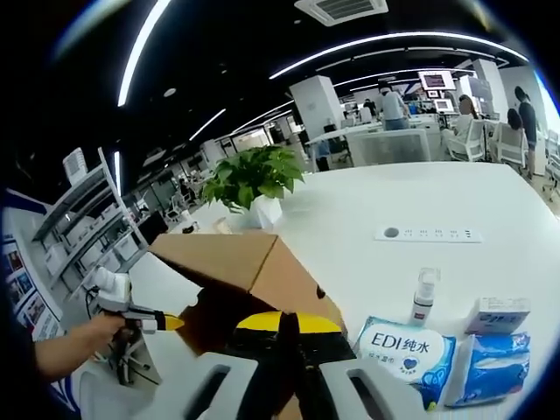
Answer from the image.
Comparing how far the spot at (337,280) and the small pump bottle near (423,297) are from the camera, the farther is the spot at (337,280).
Comparing how far the blue-and-white wipes pack near (404,346) and the spot at (325,241) are from the camera, the farther is the spot at (325,241).
Comparing how far the spot at (282,179) and the spot at (262,136) are from the camera, the farther is the spot at (262,136).
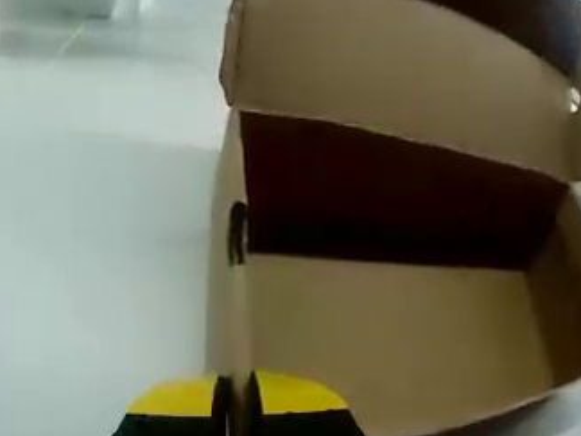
Comparing how far the spot at (311,262) and the spot at (196,393) are from the camera, the farther is the spot at (311,262).
Comparing how far the brown cardboard shoe box near (409,207) and the spot at (237,365) are from the camera, the farther is the brown cardboard shoe box near (409,207).
Comparing how far the spot at (529,70) and the spot at (70,261) are from the camera, the farther is the spot at (529,70).
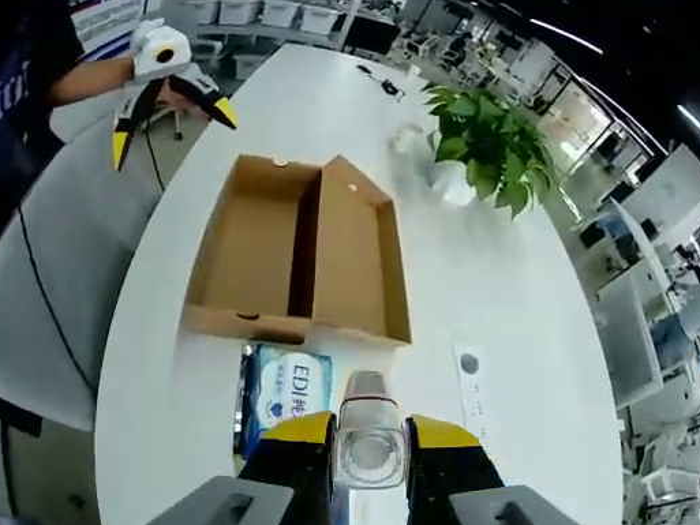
Comparing how far the spot at (592,267) and the spot at (336,277) are from the camera, the farther is the spot at (592,267).
Comparing how far the spot at (240,419) and the spot at (356,261) are from the camera, the farther is the spot at (356,261).
Comparing how far the spot at (482,475) and the spot at (468,45) are from the camera, the farther is the spot at (468,45).
